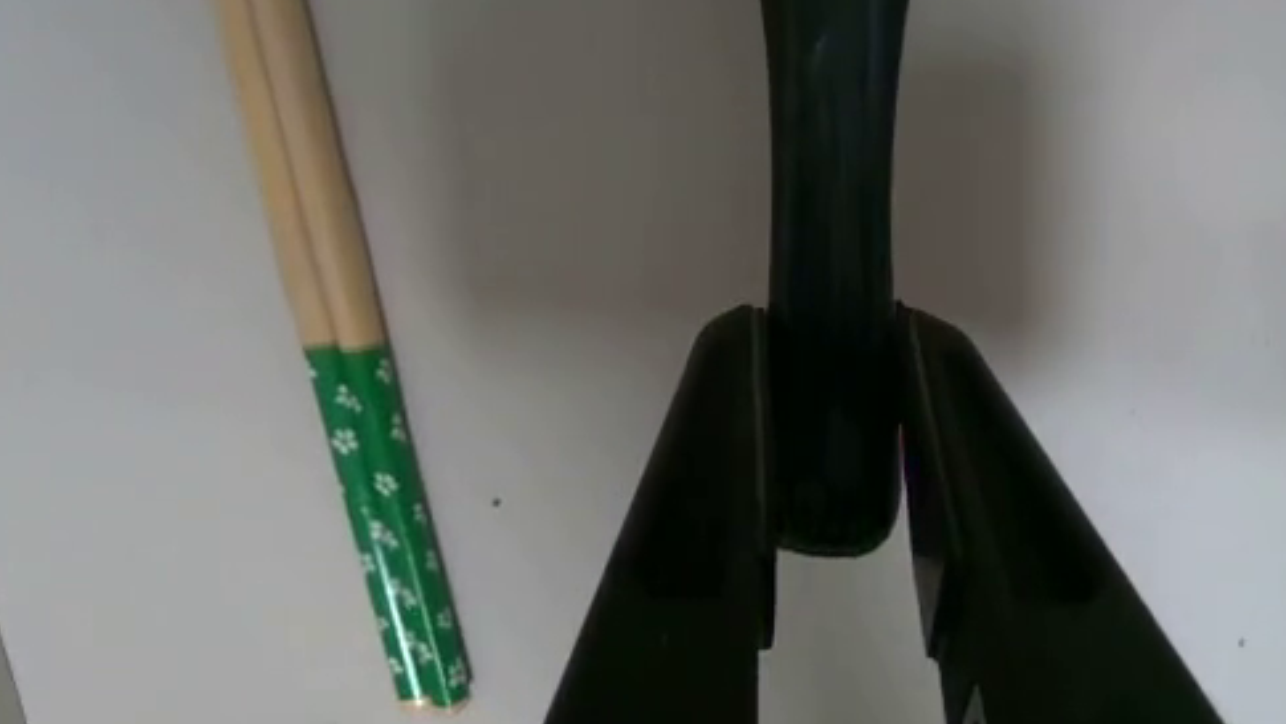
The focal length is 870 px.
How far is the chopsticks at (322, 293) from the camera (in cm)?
16.8
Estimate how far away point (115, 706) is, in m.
0.194
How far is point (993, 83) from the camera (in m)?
0.158
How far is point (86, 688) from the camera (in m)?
0.192
